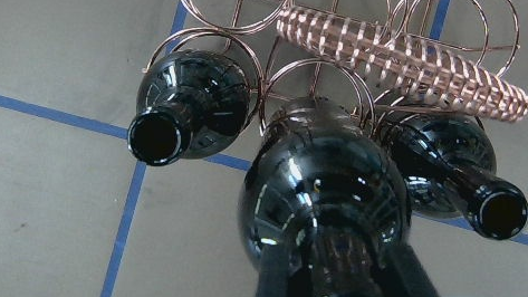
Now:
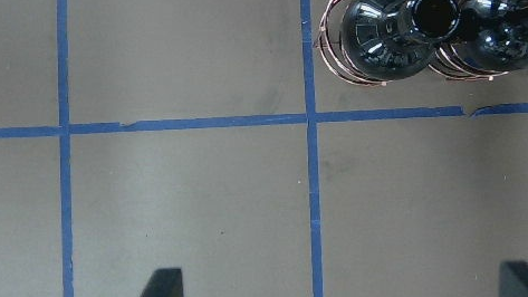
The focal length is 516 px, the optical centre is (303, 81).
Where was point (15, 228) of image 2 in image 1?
out of view
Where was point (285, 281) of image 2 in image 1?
[71, 292]
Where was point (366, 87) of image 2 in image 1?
hidden
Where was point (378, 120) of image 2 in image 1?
[216, 163]
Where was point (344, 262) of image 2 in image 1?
[136, 292]
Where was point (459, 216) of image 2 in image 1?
hidden
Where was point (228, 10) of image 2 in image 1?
[96, 2]
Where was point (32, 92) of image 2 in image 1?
out of view
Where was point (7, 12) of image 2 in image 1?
out of view
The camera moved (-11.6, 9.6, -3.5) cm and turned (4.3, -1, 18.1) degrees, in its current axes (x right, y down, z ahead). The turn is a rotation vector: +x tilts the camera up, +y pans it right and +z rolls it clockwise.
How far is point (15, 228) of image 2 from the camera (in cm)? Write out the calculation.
Match in image 1: out of view, so can't triangulate
Depth ~ 50.6 cm
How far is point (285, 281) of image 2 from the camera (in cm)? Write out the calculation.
Match in image 1: (71, 292)
Lens distortion: small
Corrected for the turn = (71, 292) rotated by (-4.3, 1, -18.1) degrees = (158, 400)
Parallax in x = 158 - 285 = -127 px
Pixels from centre = 158 - 303 = -145 px
Depth = (focal length * move right - pixels from centre * move ahead) / parallax = (516 * (-11.6) - (-145) * (-3.5)) / (-127) = (-5985.6 - 507.5) / (-127) = -6493.1 / (-127) = 51.1 cm
